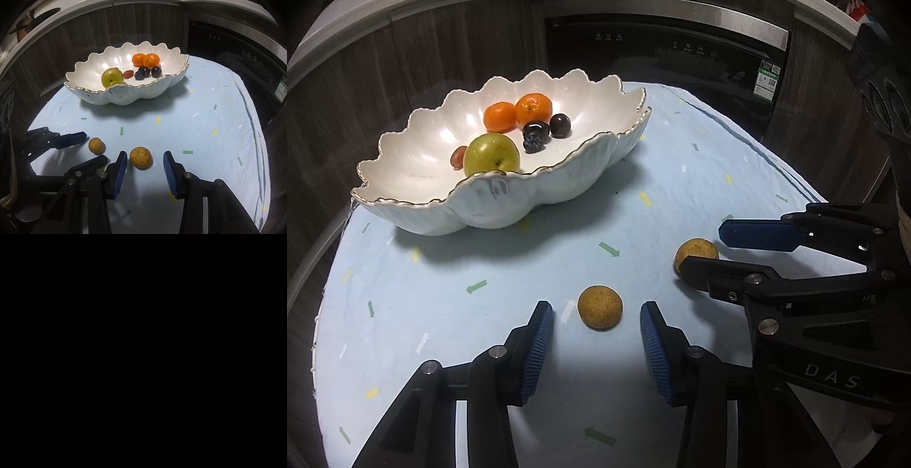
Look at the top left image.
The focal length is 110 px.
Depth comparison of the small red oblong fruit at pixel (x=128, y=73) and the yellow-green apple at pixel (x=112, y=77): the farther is the small red oblong fruit.
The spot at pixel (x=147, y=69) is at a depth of 24.1 cm.
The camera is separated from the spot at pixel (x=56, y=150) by 15.1 cm.
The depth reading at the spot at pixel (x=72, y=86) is 17.9 cm.
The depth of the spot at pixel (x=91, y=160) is 11.5 cm.
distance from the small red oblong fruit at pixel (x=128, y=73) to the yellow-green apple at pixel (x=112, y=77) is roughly 6.6 cm
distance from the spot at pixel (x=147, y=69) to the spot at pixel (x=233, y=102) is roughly 21.8 cm
